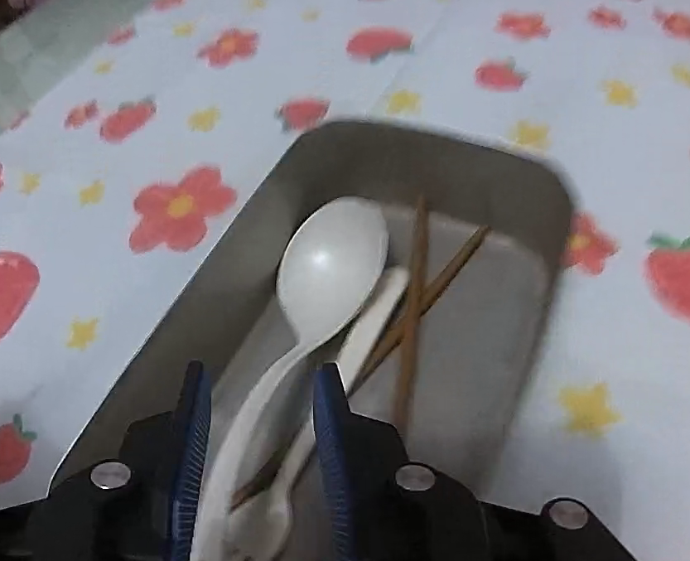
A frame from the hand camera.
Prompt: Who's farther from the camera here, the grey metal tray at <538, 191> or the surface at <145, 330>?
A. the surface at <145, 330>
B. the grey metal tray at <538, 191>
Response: A. the surface at <145, 330>

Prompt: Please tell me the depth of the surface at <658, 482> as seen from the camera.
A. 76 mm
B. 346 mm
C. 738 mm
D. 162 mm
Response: D. 162 mm

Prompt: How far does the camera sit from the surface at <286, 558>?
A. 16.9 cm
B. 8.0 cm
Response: A. 16.9 cm

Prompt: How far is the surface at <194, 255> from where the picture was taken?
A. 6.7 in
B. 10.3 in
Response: B. 10.3 in

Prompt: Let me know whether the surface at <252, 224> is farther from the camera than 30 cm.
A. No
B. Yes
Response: A. No

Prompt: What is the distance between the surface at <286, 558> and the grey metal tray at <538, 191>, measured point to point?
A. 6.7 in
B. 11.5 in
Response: A. 6.7 in

